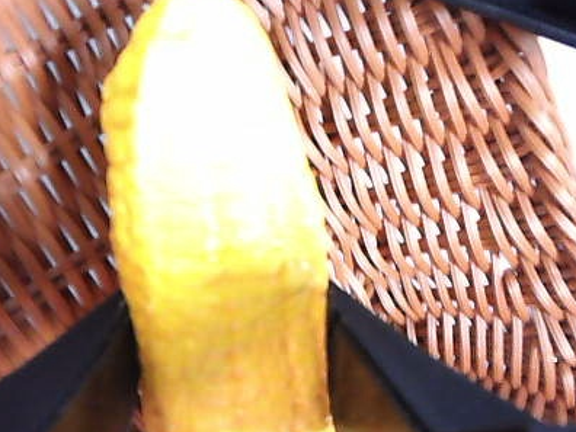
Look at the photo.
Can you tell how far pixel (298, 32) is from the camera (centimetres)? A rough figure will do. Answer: Depth: 17 cm.
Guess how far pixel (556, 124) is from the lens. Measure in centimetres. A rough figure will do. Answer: 17 cm.
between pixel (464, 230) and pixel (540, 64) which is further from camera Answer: Pixel (464, 230) sits farther back.
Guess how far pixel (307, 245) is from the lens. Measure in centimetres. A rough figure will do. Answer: 12 cm, roughly.
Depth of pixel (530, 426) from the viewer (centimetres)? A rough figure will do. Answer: The depth is 7 cm.
